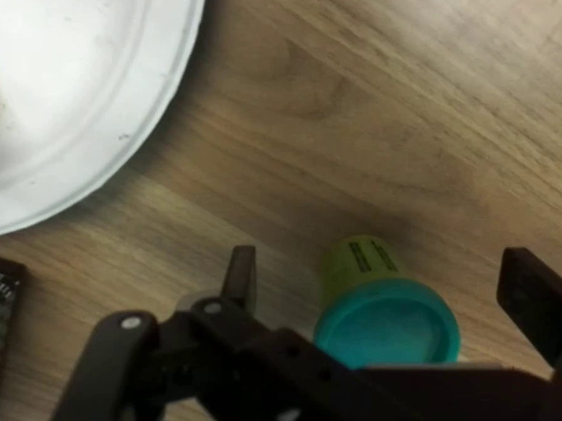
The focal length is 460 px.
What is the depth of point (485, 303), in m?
0.215
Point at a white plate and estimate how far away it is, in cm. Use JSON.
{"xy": [79, 37], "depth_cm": 16.4}
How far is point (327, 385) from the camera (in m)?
0.082
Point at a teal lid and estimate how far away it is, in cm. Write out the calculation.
Pixel: (389, 323)
Endpoints: (316, 327), (454, 318)
Span in pixels = sqrt((454 - 316)^2 + (327 - 318)^2) = 138 px
Real span: about 4.8 cm
Depth = focal length * real span / span in pixels = 460 * 4.8 / 138 = 16.0 cm
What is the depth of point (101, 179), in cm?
16.4
